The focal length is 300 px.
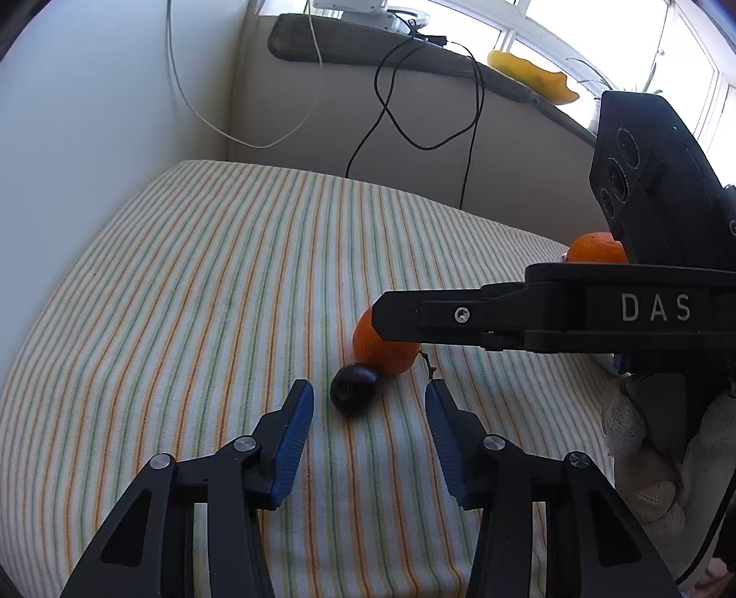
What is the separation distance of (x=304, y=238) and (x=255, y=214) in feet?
0.151

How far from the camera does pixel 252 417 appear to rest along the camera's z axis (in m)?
0.110

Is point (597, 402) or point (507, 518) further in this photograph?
point (597, 402)

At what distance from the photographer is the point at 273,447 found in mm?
76

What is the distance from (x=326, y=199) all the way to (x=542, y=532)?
28.0 centimetres

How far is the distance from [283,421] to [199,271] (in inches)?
4.53

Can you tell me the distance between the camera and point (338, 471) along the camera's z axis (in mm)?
104

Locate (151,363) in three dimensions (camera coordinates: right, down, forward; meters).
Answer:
(-0.101, 0.029, 0.110)

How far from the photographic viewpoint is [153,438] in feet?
0.287

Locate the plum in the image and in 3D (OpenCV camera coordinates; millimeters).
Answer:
[353,389], at (-6, 37, 118)

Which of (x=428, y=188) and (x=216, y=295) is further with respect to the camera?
(x=428, y=188)

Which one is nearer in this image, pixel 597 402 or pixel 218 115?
pixel 597 402

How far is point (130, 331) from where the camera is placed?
0.116m

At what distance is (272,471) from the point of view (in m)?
0.068

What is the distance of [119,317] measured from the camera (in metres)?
0.118

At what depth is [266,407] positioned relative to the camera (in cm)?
11.5

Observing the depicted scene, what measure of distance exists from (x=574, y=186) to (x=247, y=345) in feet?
2.071

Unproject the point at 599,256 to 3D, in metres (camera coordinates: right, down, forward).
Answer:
(0.193, -0.037, 0.191)

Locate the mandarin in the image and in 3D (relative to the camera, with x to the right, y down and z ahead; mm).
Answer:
[382, 348], at (6, 22, 128)
